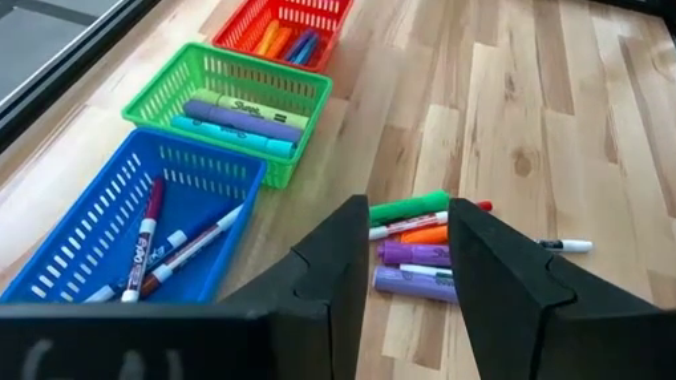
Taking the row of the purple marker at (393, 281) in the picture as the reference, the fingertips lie above it.
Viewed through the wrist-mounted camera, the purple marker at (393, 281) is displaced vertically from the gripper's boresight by 16 centimeters down.
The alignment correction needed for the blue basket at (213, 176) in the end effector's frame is 15 centimeters to the left and 9 centimeters down.
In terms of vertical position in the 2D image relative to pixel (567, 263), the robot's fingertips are further up.
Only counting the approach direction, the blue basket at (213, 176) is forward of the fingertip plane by 23 centimeters.
